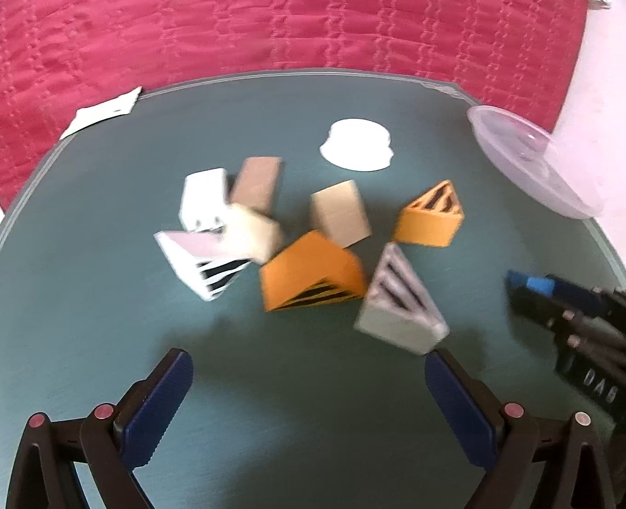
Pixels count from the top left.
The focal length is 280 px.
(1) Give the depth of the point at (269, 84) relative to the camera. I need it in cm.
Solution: The depth is 37.7 centimeters.
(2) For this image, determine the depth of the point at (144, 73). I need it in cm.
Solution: Close to 37.3 centimeters.
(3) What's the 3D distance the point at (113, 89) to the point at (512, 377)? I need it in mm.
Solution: Roughly 678 millimeters in a straight line.
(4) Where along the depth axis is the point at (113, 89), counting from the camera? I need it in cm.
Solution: Depth: 37.0 centimeters.
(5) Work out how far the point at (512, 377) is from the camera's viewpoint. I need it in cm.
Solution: The point at (512, 377) sits about 12.7 centimeters away.
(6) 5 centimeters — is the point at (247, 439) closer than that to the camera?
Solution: No.
